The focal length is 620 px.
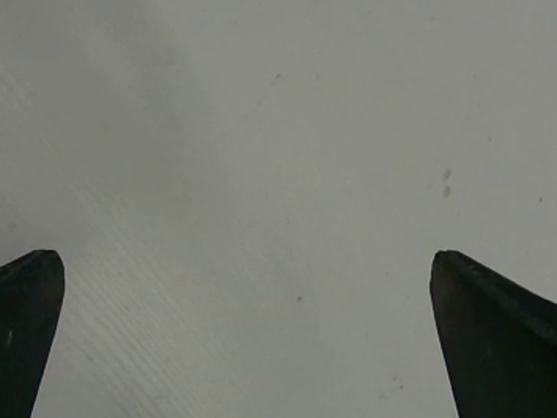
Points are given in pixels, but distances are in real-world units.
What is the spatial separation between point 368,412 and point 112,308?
0.170 m

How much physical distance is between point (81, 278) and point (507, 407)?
0.720ft

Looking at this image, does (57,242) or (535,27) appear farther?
(535,27)

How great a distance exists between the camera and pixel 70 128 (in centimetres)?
28.2

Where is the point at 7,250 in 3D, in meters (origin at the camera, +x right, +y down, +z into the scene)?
(-0.119, 0.018, 0.266)

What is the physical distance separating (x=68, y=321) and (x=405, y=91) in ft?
0.798

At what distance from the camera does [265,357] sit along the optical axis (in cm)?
33.1

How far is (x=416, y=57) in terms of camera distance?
1.299 feet

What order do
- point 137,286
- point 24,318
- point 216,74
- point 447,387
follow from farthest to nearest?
point 447,387 > point 216,74 > point 137,286 > point 24,318

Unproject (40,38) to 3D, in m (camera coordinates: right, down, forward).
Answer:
(-0.109, -0.078, 0.275)

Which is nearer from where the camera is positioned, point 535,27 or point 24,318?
point 24,318

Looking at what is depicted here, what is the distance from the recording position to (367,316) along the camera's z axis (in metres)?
0.369

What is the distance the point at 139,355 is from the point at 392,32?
24.7cm

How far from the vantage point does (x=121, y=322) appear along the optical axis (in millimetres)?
291

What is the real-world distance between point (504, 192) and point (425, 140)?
0.082 meters

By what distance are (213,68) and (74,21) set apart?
0.238ft

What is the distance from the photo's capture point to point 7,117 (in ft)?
0.879

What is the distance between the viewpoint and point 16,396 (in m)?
0.124

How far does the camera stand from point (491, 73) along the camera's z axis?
17.06 inches

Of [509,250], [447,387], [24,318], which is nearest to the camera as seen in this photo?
[24,318]

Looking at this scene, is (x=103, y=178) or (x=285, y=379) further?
(x=285, y=379)

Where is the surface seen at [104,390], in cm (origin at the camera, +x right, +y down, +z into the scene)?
(-8.1, 8.4, 28.7)

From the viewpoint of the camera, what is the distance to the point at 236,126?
1.071 ft
